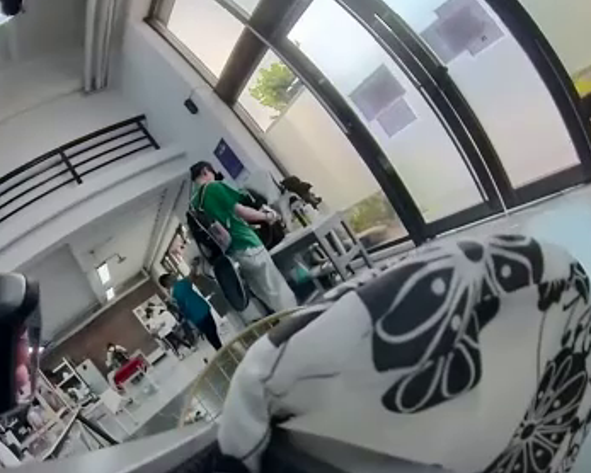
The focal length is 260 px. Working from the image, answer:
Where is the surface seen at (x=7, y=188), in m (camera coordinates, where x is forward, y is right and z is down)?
(2.038, -3.470, -0.881)

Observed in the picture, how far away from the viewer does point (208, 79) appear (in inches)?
113.53

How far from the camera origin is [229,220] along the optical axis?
187.0 centimetres

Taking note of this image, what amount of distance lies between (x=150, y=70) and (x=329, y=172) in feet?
8.877

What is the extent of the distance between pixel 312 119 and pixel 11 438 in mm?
4748

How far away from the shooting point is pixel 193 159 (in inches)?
129.92

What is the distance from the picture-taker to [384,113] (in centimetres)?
210.8

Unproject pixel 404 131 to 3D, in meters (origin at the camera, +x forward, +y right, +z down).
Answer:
(2.082, 0.882, -0.852)

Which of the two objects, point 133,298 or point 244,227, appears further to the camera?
point 133,298

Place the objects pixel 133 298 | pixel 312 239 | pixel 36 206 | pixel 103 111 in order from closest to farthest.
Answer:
pixel 312 239, pixel 36 206, pixel 103 111, pixel 133 298

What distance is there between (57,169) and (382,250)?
4059mm

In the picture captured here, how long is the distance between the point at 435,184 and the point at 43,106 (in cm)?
513.3

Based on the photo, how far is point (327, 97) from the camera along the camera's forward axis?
2299mm

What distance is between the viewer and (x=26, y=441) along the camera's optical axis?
1.149 metres

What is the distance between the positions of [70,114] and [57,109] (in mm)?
272

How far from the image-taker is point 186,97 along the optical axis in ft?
9.376

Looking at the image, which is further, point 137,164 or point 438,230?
point 137,164

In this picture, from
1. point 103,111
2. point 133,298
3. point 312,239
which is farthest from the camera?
point 133,298

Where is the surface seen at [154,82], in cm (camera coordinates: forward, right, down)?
(301.7, -175.4, -219.0)

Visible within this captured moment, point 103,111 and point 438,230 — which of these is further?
point 103,111

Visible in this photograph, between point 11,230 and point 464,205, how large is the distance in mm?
4358

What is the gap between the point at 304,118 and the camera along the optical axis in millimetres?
2581

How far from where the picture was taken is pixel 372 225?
2.674m
